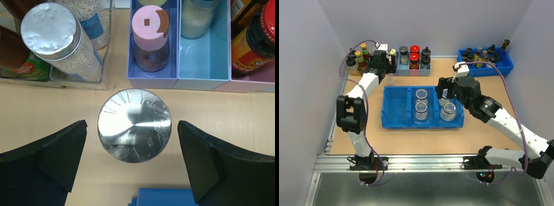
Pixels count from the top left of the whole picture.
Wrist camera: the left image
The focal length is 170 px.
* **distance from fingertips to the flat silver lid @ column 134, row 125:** 0.1 in
